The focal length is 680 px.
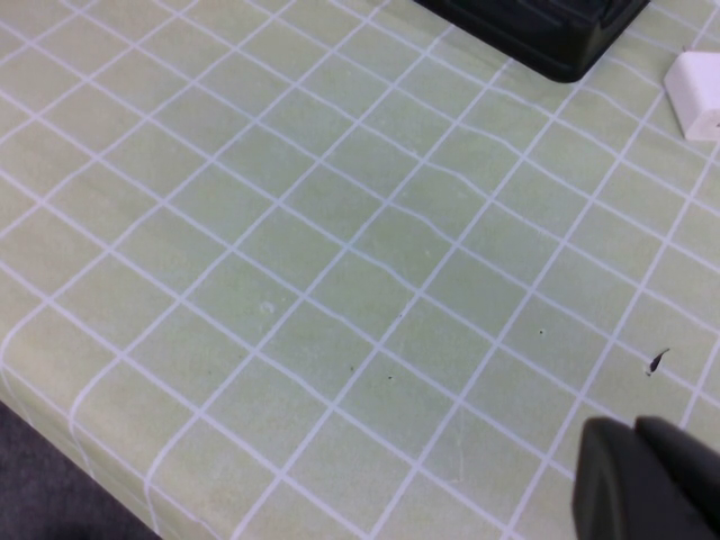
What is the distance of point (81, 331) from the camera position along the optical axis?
0.338 m

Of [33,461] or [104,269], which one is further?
[33,461]

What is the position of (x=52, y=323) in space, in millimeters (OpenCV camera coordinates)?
(-150, 19, 338)

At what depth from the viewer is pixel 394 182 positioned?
16.04 inches

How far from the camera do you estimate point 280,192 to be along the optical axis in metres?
0.395

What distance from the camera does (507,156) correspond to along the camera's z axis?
428 mm

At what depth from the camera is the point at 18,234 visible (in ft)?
1.187

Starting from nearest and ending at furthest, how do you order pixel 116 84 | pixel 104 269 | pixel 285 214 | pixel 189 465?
1. pixel 189 465
2. pixel 104 269
3. pixel 285 214
4. pixel 116 84

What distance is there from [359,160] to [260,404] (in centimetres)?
16.6

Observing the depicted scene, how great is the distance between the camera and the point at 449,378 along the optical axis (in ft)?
1.136

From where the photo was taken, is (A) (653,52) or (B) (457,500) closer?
(B) (457,500)

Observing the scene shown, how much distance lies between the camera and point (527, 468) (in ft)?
1.072

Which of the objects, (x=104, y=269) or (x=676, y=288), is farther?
(x=676, y=288)

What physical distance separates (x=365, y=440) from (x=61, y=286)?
0.565 ft

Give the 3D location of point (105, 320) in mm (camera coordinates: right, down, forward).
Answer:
(-126, 17, 342)

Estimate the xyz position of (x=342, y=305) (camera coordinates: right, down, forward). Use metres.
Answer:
(-0.008, 0.011, 0.361)

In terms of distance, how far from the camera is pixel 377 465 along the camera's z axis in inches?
12.58

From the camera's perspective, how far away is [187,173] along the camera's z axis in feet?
1.295

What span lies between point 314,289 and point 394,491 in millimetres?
112

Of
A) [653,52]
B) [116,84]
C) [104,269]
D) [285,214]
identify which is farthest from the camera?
[653,52]

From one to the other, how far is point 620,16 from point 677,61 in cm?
5.2

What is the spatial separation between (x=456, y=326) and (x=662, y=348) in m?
0.112

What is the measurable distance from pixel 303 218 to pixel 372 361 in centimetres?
9.5
